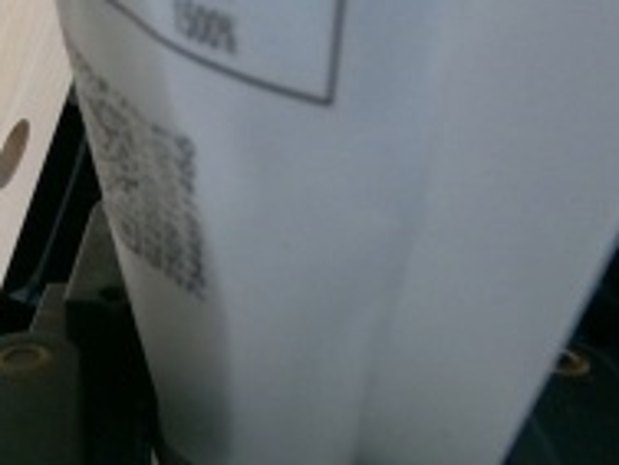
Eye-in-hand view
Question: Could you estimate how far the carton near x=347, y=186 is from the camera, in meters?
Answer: 0.053

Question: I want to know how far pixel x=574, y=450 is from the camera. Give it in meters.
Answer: 0.068

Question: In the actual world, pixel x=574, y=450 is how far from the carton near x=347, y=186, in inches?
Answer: 1.3

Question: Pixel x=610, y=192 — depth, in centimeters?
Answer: 5.0

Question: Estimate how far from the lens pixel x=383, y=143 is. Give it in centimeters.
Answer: 5.0

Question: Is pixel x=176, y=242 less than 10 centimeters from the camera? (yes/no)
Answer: Yes.

